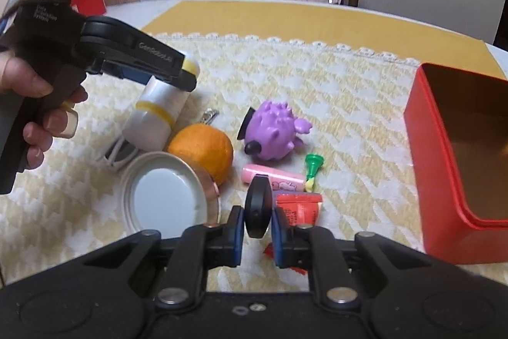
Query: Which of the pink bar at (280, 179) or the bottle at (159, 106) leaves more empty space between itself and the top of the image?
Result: The pink bar
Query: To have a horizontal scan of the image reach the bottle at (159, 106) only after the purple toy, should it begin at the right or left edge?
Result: Right
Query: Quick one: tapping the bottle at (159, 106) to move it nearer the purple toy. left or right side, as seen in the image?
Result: Left
